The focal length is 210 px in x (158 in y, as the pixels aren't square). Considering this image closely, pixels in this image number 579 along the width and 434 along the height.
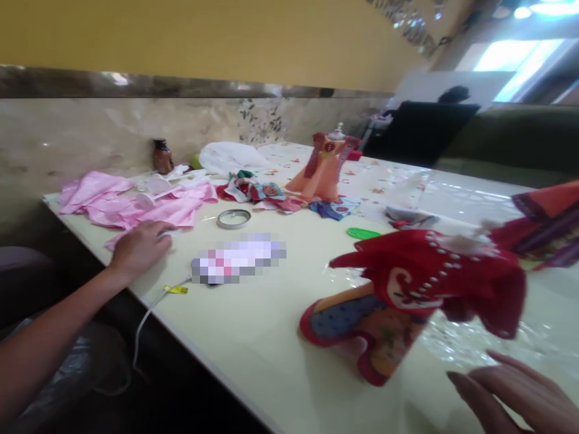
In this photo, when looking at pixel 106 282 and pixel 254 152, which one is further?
pixel 254 152

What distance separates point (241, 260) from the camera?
38.5cm

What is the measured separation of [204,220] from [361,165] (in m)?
0.853

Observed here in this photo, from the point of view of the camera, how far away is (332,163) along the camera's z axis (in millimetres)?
582

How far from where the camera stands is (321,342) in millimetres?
282

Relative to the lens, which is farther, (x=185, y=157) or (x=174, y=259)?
(x=185, y=157)

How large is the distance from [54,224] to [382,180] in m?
1.137

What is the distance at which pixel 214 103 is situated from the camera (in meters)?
0.734

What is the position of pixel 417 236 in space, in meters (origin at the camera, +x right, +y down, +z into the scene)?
(0.090, 0.019, 0.184)

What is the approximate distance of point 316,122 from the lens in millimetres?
1520

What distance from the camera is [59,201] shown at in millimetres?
445

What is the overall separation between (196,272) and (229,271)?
60mm

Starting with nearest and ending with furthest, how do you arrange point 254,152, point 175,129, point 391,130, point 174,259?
1. point 174,259
2. point 175,129
3. point 254,152
4. point 391,130

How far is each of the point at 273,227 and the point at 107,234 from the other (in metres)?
0.374

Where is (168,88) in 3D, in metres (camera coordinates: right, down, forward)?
(-0.367, -0.525, 0.563)

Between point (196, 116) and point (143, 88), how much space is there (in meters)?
0.208

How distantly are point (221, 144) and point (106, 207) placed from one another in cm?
51.5

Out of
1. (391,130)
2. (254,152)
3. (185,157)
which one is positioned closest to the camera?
(185,157)

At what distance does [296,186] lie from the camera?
2.128ft

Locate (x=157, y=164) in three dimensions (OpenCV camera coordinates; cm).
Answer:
(-46.0, -24.5, 65.0)

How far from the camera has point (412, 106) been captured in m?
1.946

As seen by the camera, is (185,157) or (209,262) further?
(185,157)

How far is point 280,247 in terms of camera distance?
0.408 meters
